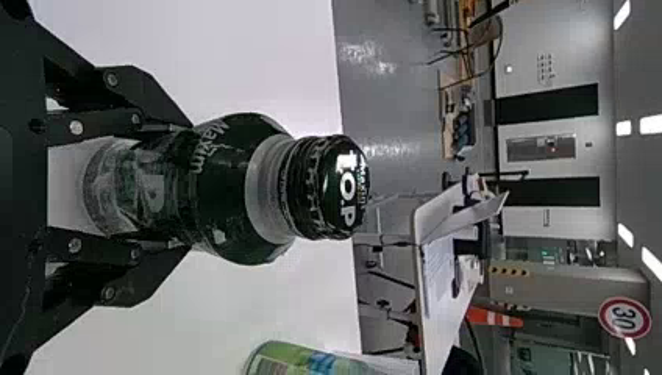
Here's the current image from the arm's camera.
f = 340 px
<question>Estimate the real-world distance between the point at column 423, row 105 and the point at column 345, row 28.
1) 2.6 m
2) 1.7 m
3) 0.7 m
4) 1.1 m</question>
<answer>2</answer>
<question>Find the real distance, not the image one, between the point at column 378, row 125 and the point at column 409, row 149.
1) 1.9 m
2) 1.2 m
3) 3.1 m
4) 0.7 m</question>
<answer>4</answer>
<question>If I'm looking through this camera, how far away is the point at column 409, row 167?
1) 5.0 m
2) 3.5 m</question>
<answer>2</answer>
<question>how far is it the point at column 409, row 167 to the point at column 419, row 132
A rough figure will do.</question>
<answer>0.5 m</answer>
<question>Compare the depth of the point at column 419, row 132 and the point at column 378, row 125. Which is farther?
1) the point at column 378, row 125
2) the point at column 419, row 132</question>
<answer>2</answer>
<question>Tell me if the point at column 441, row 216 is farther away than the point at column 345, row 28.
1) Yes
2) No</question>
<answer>2</answer>
